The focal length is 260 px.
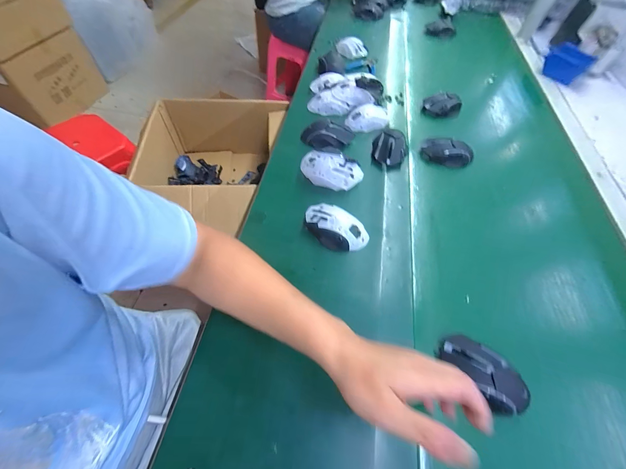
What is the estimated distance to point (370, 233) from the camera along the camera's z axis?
18.70 inches

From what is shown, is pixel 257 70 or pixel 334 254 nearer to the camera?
pixel 334 254

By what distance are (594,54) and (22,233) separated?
1339 mm

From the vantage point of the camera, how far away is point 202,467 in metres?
0.30

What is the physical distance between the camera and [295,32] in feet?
4.01

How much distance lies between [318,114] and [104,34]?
6.033ft

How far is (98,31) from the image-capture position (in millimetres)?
1585

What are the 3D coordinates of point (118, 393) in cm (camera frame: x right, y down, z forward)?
(-20.8, 16.9, 28.2)

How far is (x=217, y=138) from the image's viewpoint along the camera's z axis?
90.3 centimetres

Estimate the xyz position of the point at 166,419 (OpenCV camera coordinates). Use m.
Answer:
(-0.197, 0.250, 0.357)

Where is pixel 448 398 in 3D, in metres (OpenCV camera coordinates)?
(0.123, 0.149, 0.240)

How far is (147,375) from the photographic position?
1.193 ft

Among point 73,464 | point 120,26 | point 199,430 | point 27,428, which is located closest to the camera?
point 27,428

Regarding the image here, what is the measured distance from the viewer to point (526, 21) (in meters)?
1.01

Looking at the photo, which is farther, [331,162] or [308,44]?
[308,44]

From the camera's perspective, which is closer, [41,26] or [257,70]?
[41,26]

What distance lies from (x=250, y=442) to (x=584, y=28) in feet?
4.45

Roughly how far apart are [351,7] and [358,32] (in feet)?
0.74

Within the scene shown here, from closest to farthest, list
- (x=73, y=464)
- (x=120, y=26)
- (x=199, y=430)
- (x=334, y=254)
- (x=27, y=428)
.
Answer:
1. (x=27, y=428)
2. (x=73, y=464)
3. (x=199, y=430)
4. (x=334, y=254)
5. (x=120, y=26)

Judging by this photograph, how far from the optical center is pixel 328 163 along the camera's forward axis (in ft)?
1.62

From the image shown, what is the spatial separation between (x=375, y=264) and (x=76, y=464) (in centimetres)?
42.6

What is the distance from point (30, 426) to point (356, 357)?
0.909ft

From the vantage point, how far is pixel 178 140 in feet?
2.89
